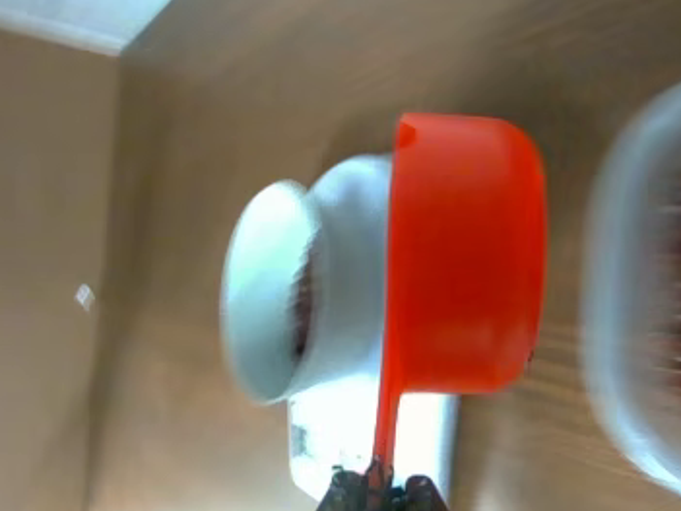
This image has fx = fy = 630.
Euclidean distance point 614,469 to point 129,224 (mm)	852
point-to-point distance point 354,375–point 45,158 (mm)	883
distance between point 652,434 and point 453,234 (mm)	105
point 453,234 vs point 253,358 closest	point 453,234
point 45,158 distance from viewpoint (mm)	1055
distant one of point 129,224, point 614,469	point 129,224
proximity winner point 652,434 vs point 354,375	point 652,434
